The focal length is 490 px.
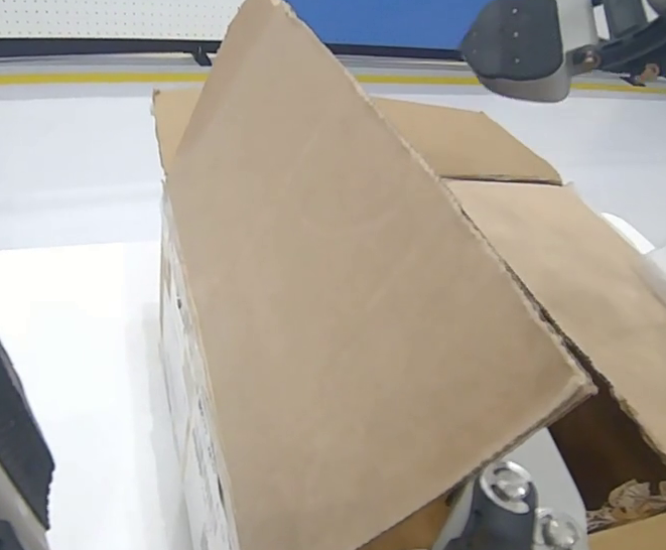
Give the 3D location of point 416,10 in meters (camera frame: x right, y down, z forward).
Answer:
(0.403, -1.322, 2.625)

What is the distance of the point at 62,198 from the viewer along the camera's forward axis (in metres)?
1.38

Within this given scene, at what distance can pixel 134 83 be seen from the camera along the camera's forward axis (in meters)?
2.02

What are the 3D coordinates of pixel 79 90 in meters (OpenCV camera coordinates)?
(-1.031, -0.774, 1.864)

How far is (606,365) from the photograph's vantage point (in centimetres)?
26.0

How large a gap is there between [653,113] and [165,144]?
3.73 meters

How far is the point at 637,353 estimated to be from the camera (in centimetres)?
27.5

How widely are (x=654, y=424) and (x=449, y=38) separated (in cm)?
294.1

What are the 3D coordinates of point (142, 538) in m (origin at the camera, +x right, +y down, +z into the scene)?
(-0.119, 0.169, 0.276)

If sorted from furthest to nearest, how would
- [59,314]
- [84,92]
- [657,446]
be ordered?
[84,92]
[59,314]
[657,446]

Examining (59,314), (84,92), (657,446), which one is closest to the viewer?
(657,446)

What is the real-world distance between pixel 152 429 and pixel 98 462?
4.6cm

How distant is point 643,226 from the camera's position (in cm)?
221.2

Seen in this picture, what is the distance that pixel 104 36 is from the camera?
2.01 m

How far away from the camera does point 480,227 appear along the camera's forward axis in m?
0.33

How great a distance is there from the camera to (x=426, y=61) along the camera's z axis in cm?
288.9

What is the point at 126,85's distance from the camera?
1986 mm

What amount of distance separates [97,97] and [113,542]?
6.551 ft

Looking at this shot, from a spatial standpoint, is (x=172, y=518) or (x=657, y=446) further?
(x=172, y=518)

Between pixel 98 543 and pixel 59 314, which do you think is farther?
pixel 59 314

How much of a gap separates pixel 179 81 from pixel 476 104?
148.8 cm

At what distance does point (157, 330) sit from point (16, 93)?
1.89 meters
